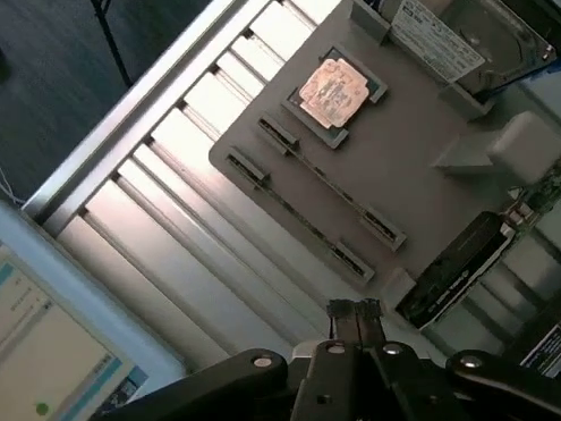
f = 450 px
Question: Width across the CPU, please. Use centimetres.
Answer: My estimate is 4.4 cm.

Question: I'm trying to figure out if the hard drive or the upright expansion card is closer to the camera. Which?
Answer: Going with the hard drive.

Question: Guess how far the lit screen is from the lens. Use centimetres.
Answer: It's roughly 33.1 cm from the lens.

